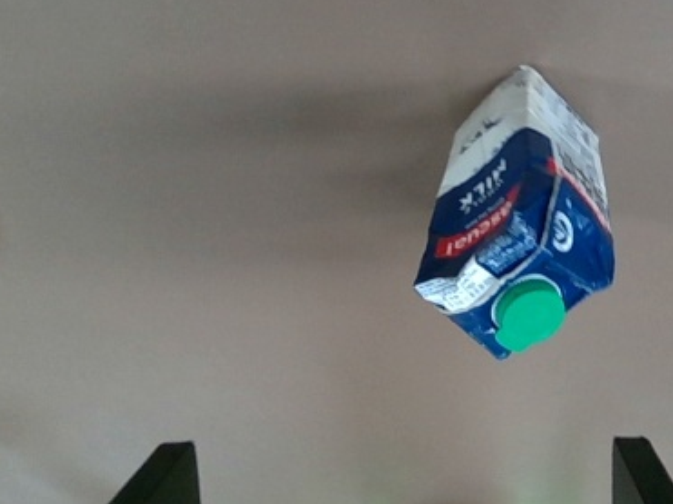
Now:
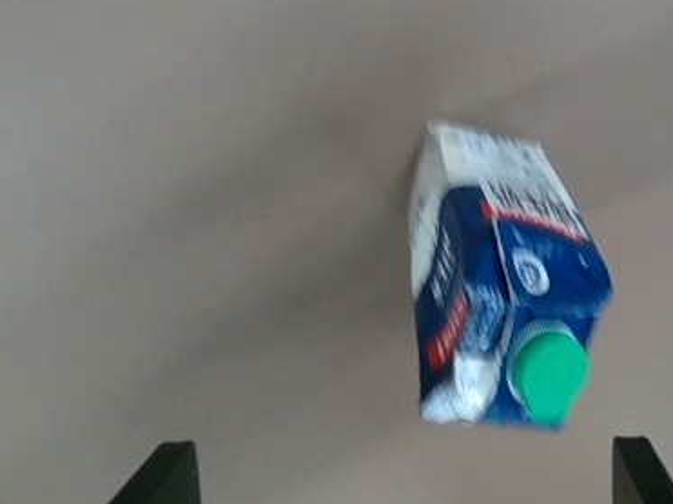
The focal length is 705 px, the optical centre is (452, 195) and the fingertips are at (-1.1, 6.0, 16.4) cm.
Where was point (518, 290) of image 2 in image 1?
[549, 239]
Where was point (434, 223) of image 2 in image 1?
[494, 146]
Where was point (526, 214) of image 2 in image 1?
[578, 185]
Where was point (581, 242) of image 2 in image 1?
[606, 231]
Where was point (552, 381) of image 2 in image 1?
[529, 320]
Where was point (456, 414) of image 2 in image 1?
[442, 299]
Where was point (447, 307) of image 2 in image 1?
[471, 216]
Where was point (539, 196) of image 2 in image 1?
[587, 176]
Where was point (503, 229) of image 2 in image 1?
[561, 186]
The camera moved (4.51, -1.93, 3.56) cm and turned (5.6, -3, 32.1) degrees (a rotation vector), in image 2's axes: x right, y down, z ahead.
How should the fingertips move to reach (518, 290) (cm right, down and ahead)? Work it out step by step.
In image 1: (549, 239)
Lens distortion: small
Corrected for the turn = (549, 239) rotated by (-5.6, 3, -32.1) degrees = (614, 236)
Shift in x = 614 - 518 = 96 px
Pixels from centre = 614 - 452 = 162 px
Depth = (focal length * move right - pixels from centre * move ahead) / shift = (705 * 4.51 - 162 * 3.56) / 96 = (3179.55 - 576.72) / 96 = 2602.83 / 96 = 27.1 cm
Right of the camera = (x - centre x) * depth / focal length = (518 - 452) * 27.1 / 705 = 2.5 cm
Down from the camera = (y - centre y) * depth / focal length = (290 - 195) * 27.1 / 705 = 3.7 cm
From the fingertips = (right, down, depth) - fingertips = (2.5, 3.7, 27.1) - (-1.1, 6.0, 16.4) = (3.6, -2.3, 10.7) cm
Would closing now pinch that exact spot? no
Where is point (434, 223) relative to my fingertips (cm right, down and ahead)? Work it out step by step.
In image 1: (494, 146)
Lens distortion: small
Corrected for the turn = (494, 146) rotated by (-5.6, 3, -32.1) degrees = (515, 186)
Shift in x = 515 - 434 = 81 px
Pixels from centre = 515 - 452 = 63 px
Depth = (focal length * move right - pixels from centre * move ahead) / shift = (705 * 4.51 - 63 * 3.56) / 81 = (3179.55 - 224.28) / 81 = 2955.27 / 81 = 36.5 cm
Right of the camera = (x - centre x) * depth / focal length = (434 - 452) * 36.5 / 705 = -0.9 cm
Down from the camera = (y - centre y) * depth / focal length = (223 - 195) * 36.5 / 705 = 1.4 cm
From the fingertips = (right, down, depth) - fingertips = (-0.9, 1.4, 36.5) - (-1.1, 6.0, 16.4) = (0.2, -4.6, 20.1) cm
Would closing now pinch that exact spot? no
